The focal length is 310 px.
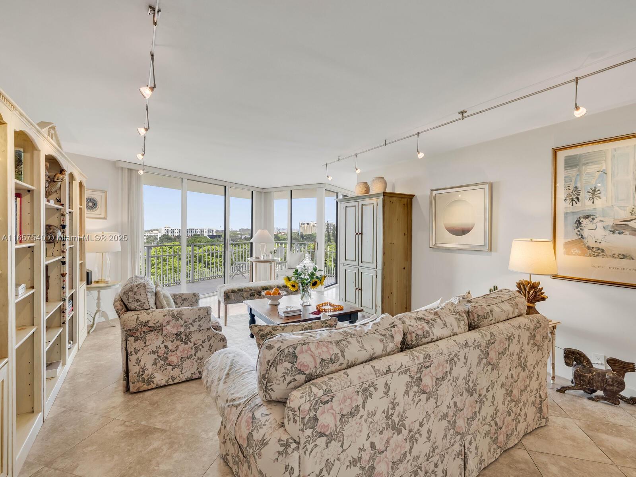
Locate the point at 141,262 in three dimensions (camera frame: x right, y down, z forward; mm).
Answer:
(-2809, 382, 4879)

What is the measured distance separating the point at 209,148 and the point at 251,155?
54 cm

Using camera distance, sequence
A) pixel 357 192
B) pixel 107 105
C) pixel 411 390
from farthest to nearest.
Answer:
pixel 357 192
pixel 107 105
pixel 411 390

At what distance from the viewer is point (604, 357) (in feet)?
8.77

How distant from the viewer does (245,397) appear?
1.41m

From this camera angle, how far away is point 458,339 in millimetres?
1623

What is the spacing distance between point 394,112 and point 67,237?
331 centimetres

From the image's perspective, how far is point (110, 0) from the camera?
140 centimetres

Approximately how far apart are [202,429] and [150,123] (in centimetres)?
270

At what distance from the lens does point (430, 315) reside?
66.5 inches

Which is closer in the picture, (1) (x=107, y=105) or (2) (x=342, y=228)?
(1) (x=107, y=105)

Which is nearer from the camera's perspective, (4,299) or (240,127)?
(4,299)

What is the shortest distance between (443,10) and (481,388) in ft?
6.44

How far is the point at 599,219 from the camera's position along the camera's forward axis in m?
2.68

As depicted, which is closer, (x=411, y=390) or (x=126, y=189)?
(x=411, y=390)

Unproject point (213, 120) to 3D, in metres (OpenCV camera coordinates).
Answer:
(-0.98, -1.11, 2.88)

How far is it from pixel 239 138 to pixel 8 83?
1827 mm

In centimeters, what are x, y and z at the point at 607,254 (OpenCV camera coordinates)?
(249, 14, 263)

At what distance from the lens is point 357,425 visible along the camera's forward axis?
4.09 feet

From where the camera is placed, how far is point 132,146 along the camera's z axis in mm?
3801

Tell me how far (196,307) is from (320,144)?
7.37 feet

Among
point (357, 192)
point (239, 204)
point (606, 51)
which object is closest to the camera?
point (606, 51)

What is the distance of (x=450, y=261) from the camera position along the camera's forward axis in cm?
389
